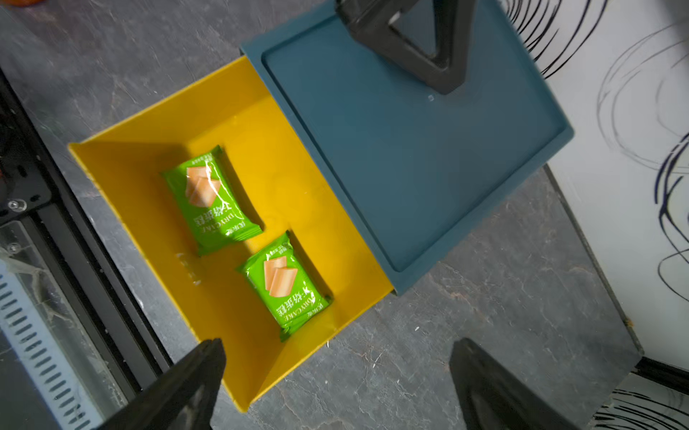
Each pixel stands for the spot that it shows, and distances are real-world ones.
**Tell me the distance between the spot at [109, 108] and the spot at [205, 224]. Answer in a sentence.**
Measured in 3D, the distance from the spot at [109, 108] to the spot at [205, 224] is 28.7 centimetres.

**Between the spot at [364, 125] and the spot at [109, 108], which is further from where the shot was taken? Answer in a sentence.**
In this photo, of the spot at [109, 108] and the spot at [364, 125], the more distant one is the spot at [109, 108].

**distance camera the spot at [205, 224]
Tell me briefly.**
The spot at [205, 224] is at a depth of 19.8 centimetres.

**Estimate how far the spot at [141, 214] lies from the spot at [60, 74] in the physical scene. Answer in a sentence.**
In the real scene, the spot at [60, 74] and the spot at [141, 214] are separated by 34.2 centimetres, point to point.

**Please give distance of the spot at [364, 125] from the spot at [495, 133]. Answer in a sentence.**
The direct distance between the spot at [364, 125] and the spot at [495, 133] works out to 10.6 centimetres.

